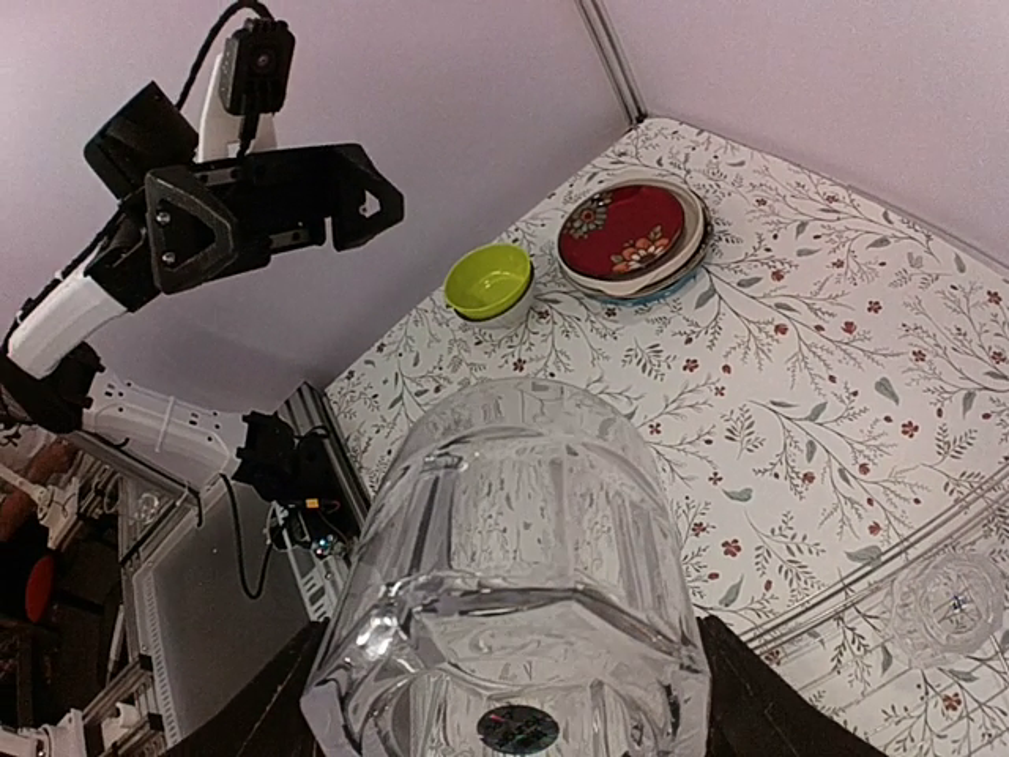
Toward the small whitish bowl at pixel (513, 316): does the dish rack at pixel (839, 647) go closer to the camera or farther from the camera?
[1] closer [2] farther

[2]

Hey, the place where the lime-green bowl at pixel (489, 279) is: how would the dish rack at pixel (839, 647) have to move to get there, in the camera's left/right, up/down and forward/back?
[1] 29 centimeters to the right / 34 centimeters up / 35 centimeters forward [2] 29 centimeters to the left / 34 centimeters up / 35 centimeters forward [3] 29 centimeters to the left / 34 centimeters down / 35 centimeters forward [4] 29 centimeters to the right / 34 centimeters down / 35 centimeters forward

[2]

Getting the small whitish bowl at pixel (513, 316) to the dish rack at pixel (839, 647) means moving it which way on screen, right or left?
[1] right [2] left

[1]

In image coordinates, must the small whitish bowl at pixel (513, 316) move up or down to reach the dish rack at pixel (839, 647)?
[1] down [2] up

[1]

